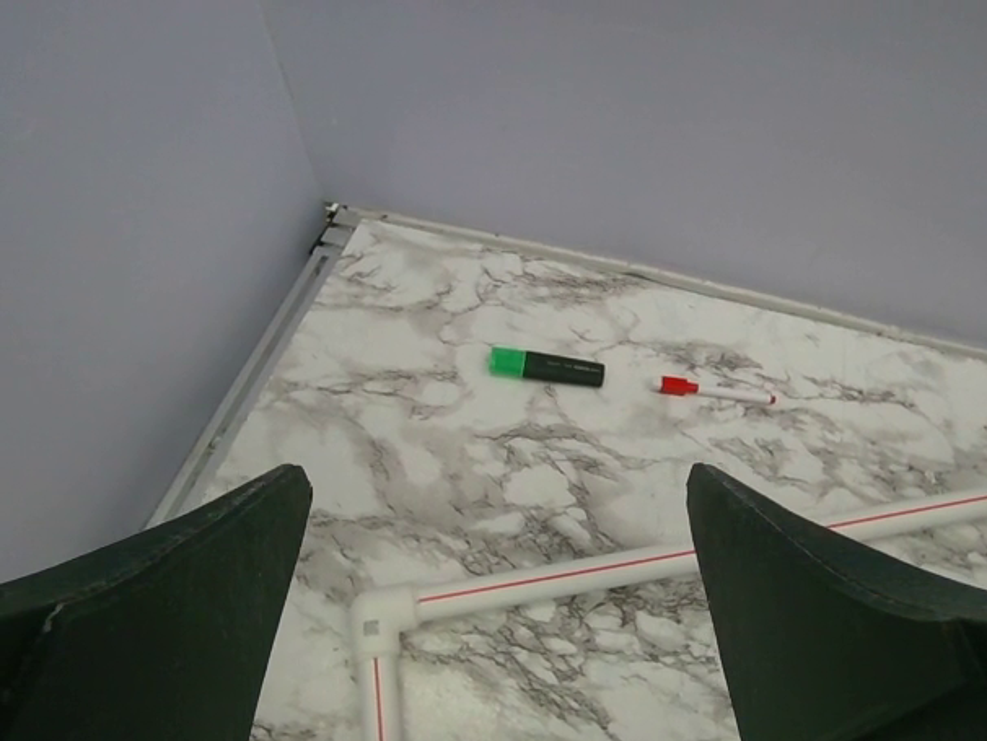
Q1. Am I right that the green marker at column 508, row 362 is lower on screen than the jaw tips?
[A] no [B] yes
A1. [A]

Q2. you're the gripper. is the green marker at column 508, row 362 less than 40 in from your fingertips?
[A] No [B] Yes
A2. [B]

